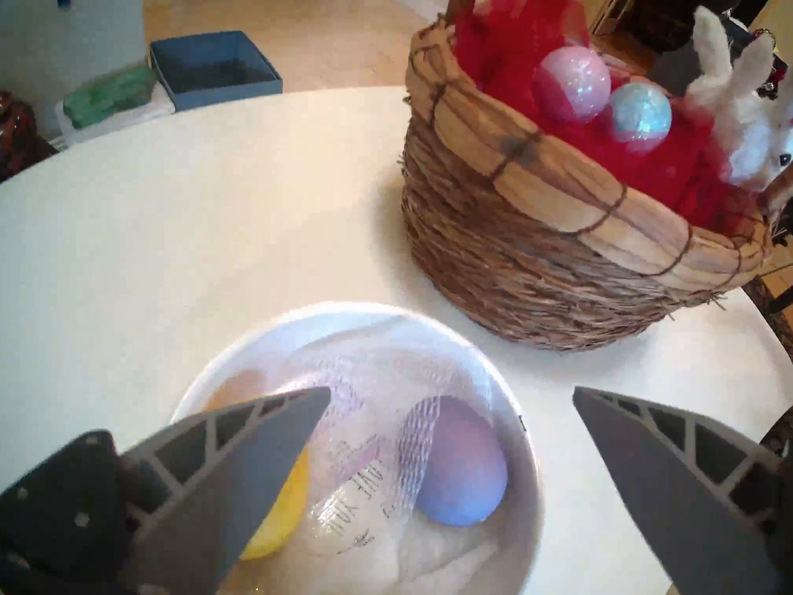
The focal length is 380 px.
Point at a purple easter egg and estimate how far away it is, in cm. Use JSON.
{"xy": [460, 463], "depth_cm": 14.6}
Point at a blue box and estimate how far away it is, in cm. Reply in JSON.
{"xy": [218, 67], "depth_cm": 119.9}
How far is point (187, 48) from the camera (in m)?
1.097
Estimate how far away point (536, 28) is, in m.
0.211
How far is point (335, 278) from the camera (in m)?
0.228
